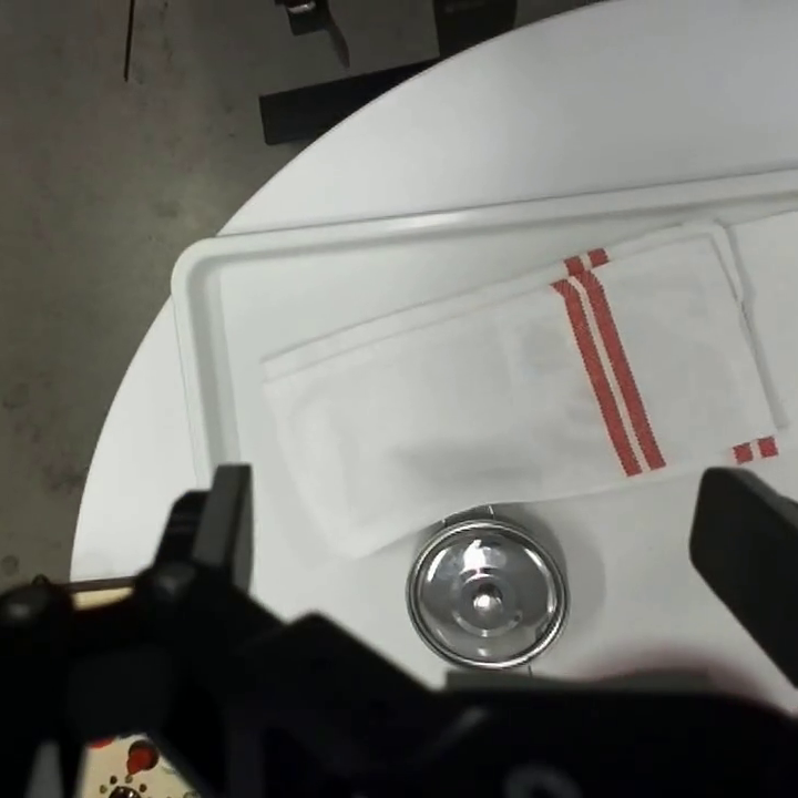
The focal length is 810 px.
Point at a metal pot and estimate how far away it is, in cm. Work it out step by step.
Location: (486, 589)
Edge pixels: (428, 543), (544, 649)
Size in pixels = sqrt((544 - 428)^2 + (649 - 543)^2) = 157 px
Actual size ≈ 9.4 cm
Depth = focal length * actual size / size in pixels = 810 * 9.4 / 157 = 48.5 cm
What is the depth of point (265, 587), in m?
0.575
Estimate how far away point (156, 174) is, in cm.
130.6
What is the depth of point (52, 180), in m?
1.336
